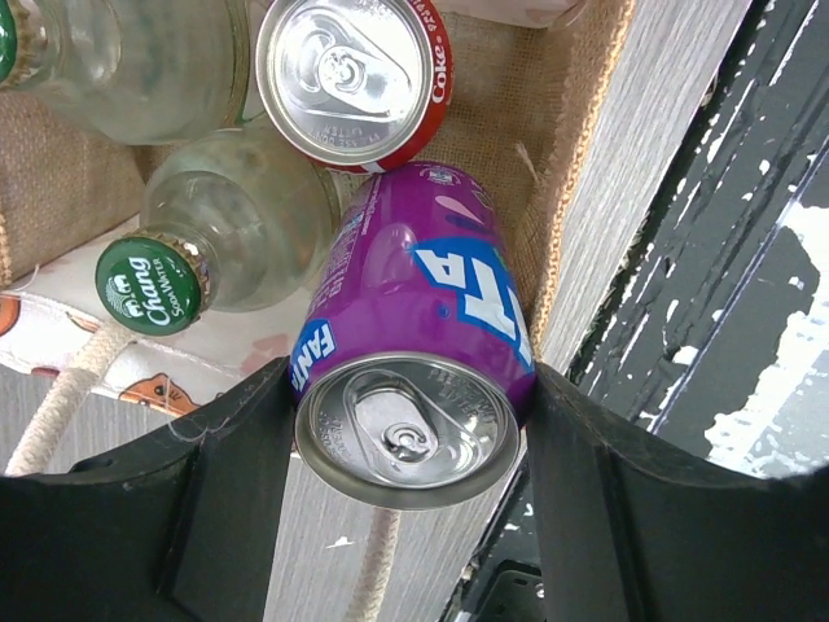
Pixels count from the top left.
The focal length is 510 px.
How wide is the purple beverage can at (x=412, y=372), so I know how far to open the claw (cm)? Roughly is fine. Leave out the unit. 6
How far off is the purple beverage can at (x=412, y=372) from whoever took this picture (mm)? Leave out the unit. 111
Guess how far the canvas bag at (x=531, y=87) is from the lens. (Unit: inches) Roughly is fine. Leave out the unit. 10
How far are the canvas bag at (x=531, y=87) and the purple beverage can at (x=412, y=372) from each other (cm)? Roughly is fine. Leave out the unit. 19
